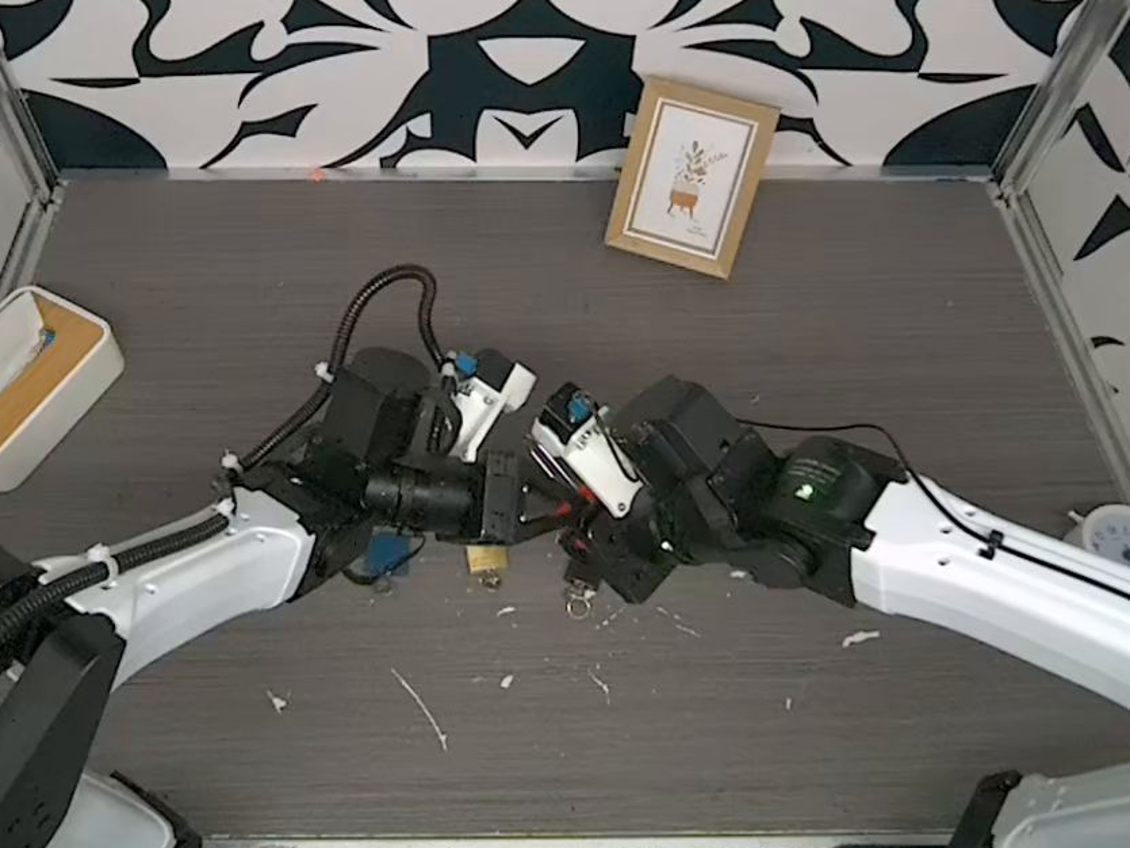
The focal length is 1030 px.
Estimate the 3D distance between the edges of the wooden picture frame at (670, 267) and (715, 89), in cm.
20.1
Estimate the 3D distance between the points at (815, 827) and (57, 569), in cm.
62.0
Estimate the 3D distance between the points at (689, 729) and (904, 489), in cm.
39.3
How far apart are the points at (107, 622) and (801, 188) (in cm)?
101.4
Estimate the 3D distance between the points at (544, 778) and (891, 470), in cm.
42.7
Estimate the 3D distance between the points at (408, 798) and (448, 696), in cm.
8.4
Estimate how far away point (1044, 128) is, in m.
1.205
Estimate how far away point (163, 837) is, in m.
0.637
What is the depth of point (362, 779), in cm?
81.5
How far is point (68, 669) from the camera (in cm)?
44.1
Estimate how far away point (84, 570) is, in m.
0.498
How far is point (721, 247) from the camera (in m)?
1.123
